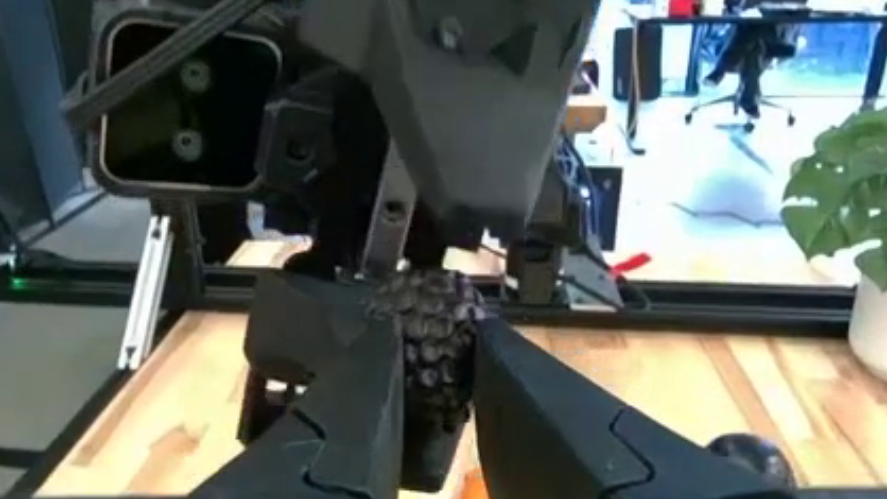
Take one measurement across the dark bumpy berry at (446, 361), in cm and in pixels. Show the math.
Real size ≈ 2.5 cm
Endpoints: (415, 272), (467, 420)
Size in the image = √((467 − 415)² + (420 − 272)²) = 157 px
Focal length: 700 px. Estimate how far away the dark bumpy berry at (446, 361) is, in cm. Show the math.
Distance = focal length × real size ÷ size in the image = 700 × 2.5 ÷ 157 = 11.1 cm
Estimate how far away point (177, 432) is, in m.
0.544
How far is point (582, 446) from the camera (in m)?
0.067
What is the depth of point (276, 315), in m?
0.165
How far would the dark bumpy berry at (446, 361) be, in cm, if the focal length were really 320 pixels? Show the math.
Distance = focal length × real size ÷ size in the image = 320 × 2.5 ÷ 157 = 5.1 cm
